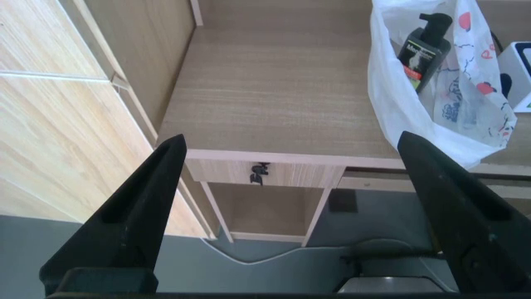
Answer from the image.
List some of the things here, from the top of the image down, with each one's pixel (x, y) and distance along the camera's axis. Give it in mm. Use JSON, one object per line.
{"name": "black pump bottle", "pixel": [423, 51], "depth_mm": 433}
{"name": "wooden cabinet", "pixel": [85, 87], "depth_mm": 382}
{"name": "white plastic bag", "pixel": [463, 110], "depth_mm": 463}

